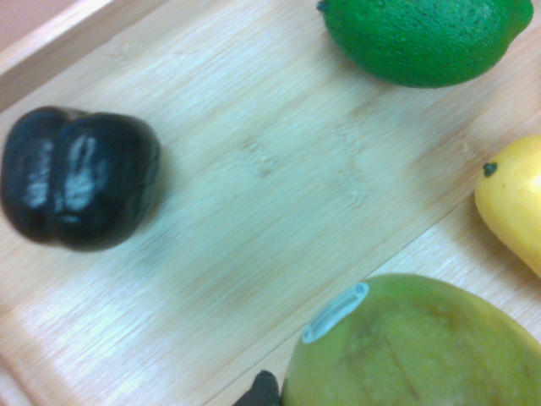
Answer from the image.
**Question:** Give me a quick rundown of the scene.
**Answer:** Several fruit- or vegetable-like items are spread out on a light wooden surface with a raised edge. There's a glossy dark lobed one on the left, a green one at the top, a yellow one on the right and a larger green one with a sticker at the bottom. Some of them are cut off by the frame.

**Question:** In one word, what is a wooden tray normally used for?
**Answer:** Carrying

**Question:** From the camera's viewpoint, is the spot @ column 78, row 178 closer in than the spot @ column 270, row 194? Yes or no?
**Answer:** yes

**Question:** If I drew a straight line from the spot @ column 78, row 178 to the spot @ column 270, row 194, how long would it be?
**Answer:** 0.09 meters

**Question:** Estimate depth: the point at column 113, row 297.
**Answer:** 0.22 meters

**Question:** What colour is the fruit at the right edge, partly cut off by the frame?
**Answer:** It's yellow with a small dark tip.

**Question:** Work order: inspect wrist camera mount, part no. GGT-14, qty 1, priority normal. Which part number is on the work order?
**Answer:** Part no. GGT-14

